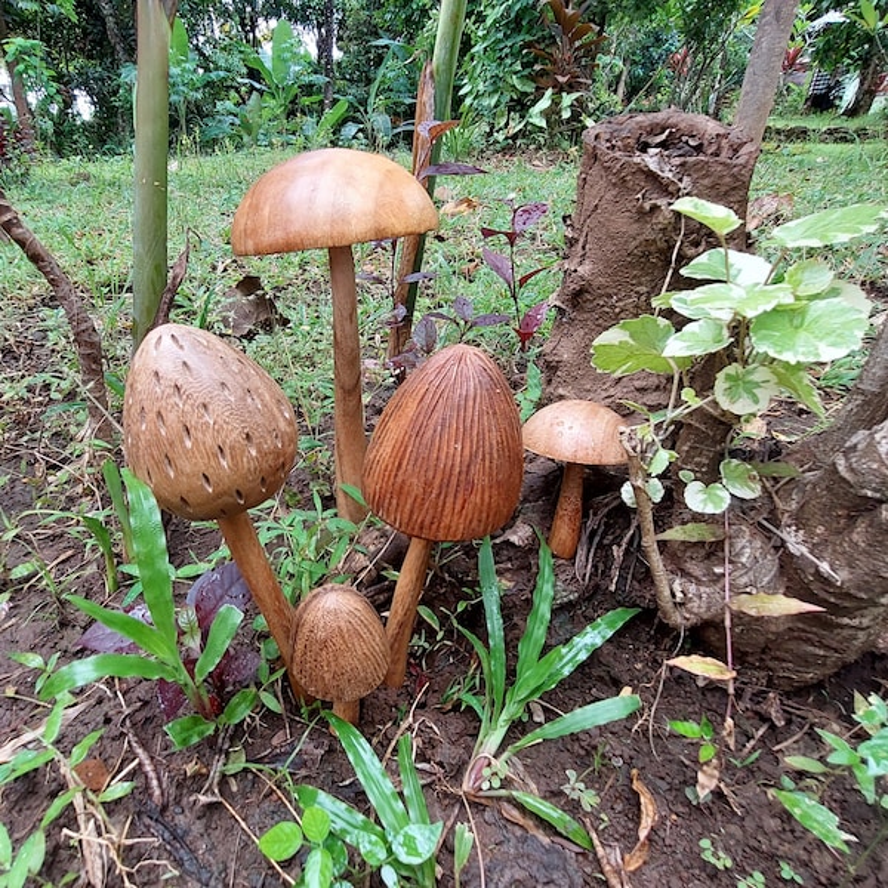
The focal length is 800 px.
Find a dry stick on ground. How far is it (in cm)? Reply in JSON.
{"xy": [650, 533], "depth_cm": 55.4}
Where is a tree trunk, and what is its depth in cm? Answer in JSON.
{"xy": [635, 236], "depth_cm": 62.5}
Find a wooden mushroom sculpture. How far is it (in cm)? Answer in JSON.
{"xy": [335, 225], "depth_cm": 50.9}
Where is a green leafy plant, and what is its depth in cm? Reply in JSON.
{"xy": [743, 336], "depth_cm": 49.1}
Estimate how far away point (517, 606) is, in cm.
65.0
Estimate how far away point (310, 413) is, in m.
0.84
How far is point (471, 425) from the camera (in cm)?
48.5
